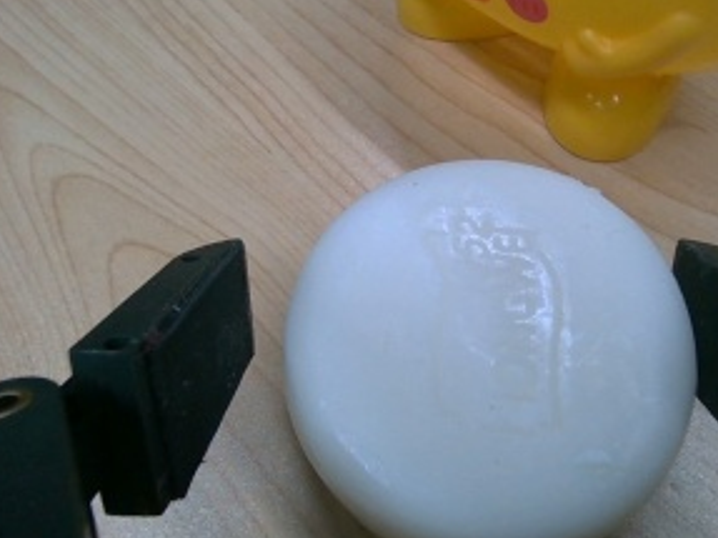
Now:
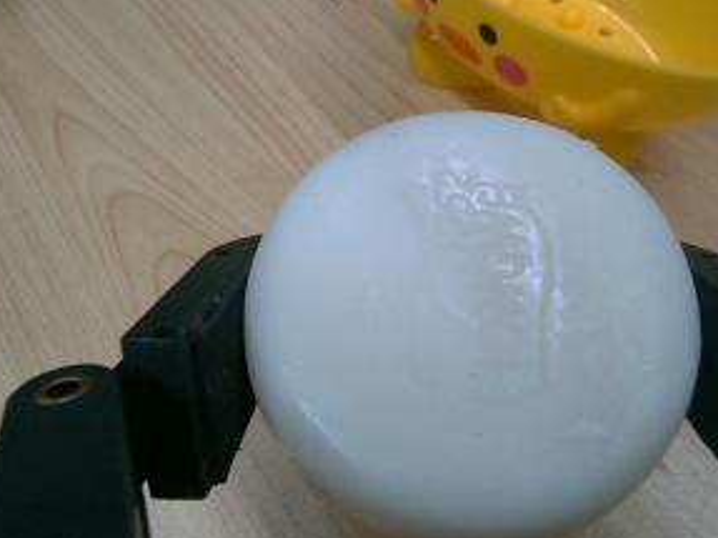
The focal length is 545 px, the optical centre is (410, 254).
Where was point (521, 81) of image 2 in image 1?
[539, 15]
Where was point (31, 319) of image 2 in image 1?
out of view
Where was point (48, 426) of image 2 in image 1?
on the gripper
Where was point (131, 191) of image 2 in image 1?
[79, 173]
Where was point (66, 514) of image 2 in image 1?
on the gripper
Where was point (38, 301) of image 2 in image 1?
out of view
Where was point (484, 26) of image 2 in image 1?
out of view
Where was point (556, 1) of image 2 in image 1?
out of view
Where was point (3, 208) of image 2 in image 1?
out of view
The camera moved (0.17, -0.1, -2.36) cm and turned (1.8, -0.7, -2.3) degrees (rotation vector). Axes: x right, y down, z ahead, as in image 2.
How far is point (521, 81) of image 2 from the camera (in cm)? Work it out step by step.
In image 1: (539, 15)
Lens distortion: small
With the camera's turn undone = (539, 15) rotated by (-1.8, 0.7, 2.3) degrees = (553, 40)
Parallax in y = 40 - 81 = -41 px
Pixels from centre = 40 - 254 = -214 px
Depth = (focal length * move down - pixels from centre * move ahead) / parallax = (545 * (-0.1) - (-214) * (-2.36)) / (-41) = (-54.5 - 505.04) / (-41) = -559.54 / (-41) = 13.6 cm
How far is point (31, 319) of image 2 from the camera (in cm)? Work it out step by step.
In image 1: out of view, so can't triangulate
Depth by eye ~ 14.7 cm
